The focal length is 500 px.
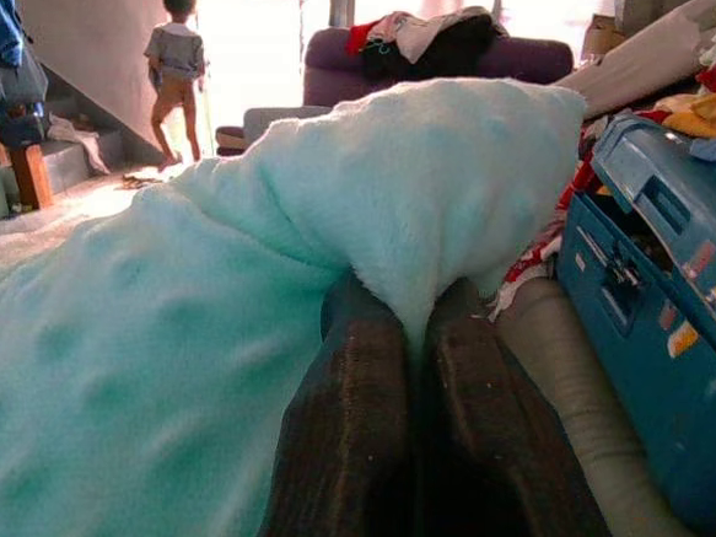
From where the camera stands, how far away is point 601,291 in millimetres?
756

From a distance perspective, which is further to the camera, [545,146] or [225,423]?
[545,146]

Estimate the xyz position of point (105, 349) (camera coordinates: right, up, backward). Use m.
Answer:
(-0.049, -0.016, -0.097)

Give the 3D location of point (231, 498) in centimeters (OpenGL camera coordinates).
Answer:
(-2.0, -3.7, -8.0)

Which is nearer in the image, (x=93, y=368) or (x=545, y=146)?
(x=93, y=368)

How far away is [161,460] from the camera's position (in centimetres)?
8.4

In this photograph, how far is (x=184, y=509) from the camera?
8.0cm

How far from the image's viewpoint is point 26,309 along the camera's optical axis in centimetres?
11.2

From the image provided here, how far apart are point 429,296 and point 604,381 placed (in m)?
0.733

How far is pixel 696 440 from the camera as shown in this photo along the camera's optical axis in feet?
1.607

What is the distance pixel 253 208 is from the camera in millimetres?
111

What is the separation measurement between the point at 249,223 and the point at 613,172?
0.831 meters

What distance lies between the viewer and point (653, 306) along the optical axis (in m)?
0.601

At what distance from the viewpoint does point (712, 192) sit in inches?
22.18

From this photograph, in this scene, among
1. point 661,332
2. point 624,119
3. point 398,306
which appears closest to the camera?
point 398,306

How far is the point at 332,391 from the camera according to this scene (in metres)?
0.062

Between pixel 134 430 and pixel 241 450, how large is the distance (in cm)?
1.9

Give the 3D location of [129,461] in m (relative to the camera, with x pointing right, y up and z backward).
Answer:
(-0.038, -0.032, -0.084)

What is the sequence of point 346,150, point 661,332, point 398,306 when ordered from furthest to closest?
point 661,332 > point 346,150 > point 398,306

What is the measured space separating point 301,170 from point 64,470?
6.9cm

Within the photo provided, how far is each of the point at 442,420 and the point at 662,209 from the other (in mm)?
692

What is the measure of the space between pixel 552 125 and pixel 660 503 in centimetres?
56.5

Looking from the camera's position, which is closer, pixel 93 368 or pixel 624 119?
pixel 93 368
